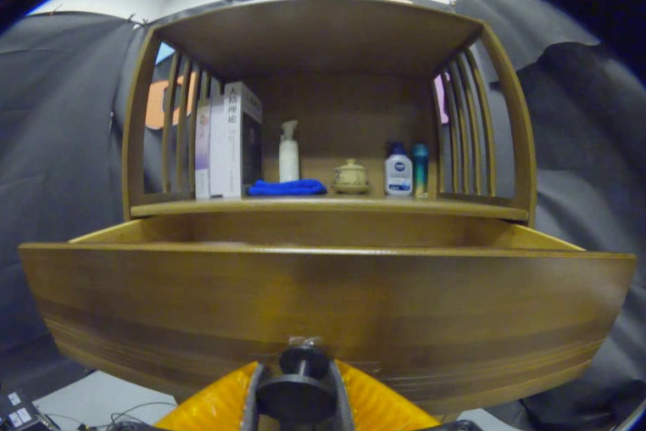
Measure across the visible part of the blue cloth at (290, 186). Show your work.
True span ≈ 14.2 cm
Opposite edges: (248, 188), (325, 186)
Span in the image = √((325 - 248)² + (188 - 186)²) = 77 px
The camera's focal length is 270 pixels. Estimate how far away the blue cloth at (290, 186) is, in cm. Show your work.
Depth = focal length × true span / span in the image = 270 × 14.2 / 77 = 49.8 cm
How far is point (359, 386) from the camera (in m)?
0.109
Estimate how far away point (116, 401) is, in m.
0.781
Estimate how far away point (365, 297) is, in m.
0.125
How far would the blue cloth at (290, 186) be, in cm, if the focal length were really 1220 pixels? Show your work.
Depth = focal length × true span / span in the image = 1220 × 14.2 / 77 = 225.0 cm
